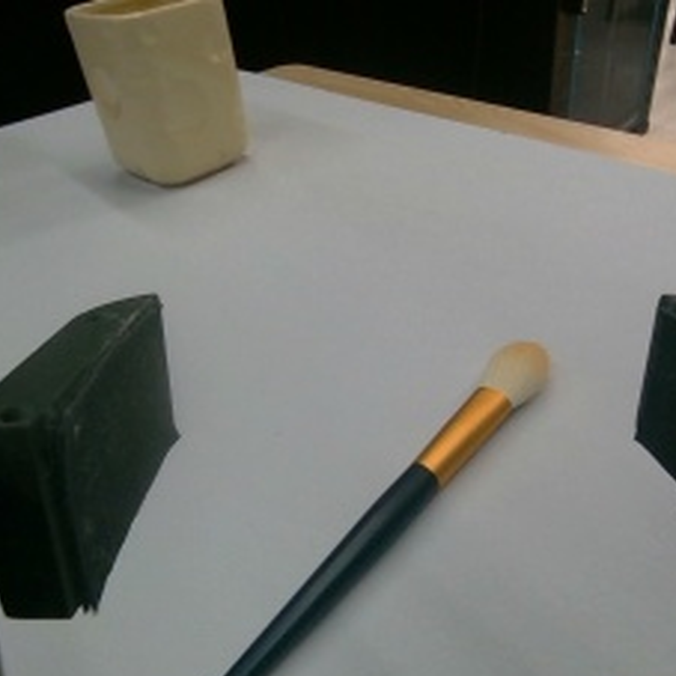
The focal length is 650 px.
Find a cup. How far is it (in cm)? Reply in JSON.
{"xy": [150, 43], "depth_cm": 39.1}
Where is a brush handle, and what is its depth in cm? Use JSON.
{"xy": [382, 522], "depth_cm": 19.8}
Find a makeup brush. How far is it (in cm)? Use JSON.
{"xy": [513, 376], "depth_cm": 24.1}
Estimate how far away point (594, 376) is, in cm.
25.4
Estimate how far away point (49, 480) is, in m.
0.070
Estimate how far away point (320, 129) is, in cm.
52.2
